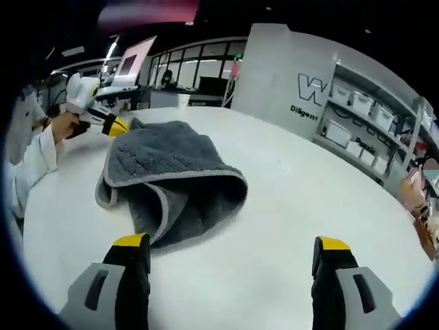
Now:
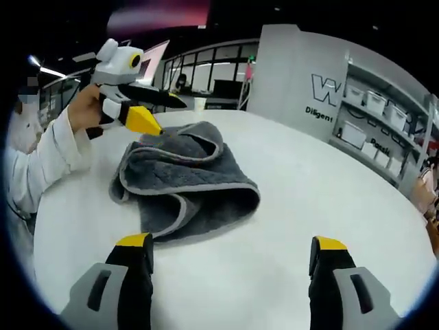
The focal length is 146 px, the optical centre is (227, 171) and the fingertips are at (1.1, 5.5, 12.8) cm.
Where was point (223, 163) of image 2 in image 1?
[205, 152]
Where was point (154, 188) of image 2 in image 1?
[136, 176]
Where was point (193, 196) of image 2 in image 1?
[176, 188]
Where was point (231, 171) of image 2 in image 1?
[214, 159]
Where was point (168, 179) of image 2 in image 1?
[150, 166]
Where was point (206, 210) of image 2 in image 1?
[195, 209]
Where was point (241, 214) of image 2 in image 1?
[229, 208]
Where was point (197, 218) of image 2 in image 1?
[187, 220]
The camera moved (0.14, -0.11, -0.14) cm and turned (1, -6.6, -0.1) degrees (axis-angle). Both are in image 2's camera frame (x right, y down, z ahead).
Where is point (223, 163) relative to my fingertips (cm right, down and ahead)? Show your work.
In image 1: (205, 152)
Lens distortion: small
Without the rotation = (205, 152) rotated by (-1, 6.6, 0.1) degrees = (222, 155)
Disparity in y = 155 - 163 = -8 px, too small to triangulate
Estimated depth ≈ 24.2 cm
Right of the camera = (x - centre x) * depth / focal length = (223 - 227) * 24.2 / 146 = -0.7 cm
Down from the camera = (y - centre y) * depth / focal length = (163 - 171) * 24.2 / 146 = -1.3 cm
From the fingertips = (right, down, depth) - fingertips = (-0.7, -1.3, 24.2) - (1.1, 5.5, 12.8) = (-1.8, -6.8, 11.4) cm
Between the fingers? no
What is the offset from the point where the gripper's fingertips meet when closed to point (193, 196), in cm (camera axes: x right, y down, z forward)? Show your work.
In image 1: (176, 188)
Lens distortion: small
Without the rotation = (176, 188) rotated by (-1, 6.6, 0.1) degrees = (194, 190)
Disparity in y = 190 - 196 = -6 px, too small to triangulate
Estimated depth ≈ 16.7 cm
Right of the camera ≈ -4.0 cm
Down from the camera ≈ 3.0 cm
From the fingertips = (right, down, depth) - fingertips = (-4.0, 3.0, 16.7) - (1.1, 5.5, 12.8) = (-5.1, -2.5, 3.9) cm
Between the fingers? no
